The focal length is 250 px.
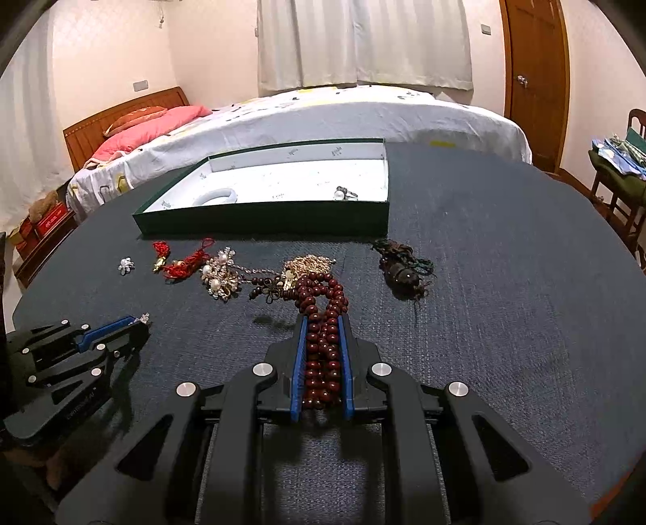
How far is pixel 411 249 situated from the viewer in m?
0.186

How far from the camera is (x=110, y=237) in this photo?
31.3cm

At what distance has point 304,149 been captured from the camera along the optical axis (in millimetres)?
375

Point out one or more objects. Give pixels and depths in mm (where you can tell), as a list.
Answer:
- white bangle [214, 194]
- darker bead string [266, 289]
- bed [323, 117]: 535 mm
- wooden door [535, 72]
- pearl ring [345, 195]
- pink pillow [149, 129]: 1009 mm

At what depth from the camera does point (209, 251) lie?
230mm

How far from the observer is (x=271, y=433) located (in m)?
0.102

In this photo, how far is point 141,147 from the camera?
86.2cm

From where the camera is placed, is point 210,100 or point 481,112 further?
point 210,100

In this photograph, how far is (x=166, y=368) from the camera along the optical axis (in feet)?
0.441

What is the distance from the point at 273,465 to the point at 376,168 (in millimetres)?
346

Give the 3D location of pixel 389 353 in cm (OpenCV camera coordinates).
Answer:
(3.8, 5.4, 13.2)

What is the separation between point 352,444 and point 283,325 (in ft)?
0.283

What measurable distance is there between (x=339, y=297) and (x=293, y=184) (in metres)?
0.231

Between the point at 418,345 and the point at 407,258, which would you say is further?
the point at 407,258

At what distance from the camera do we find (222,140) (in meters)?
0.607

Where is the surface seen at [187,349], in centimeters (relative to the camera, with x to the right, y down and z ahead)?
(-9.4, 6.3, 14.6)

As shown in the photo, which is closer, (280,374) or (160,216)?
(280,374)

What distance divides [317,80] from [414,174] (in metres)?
1.719
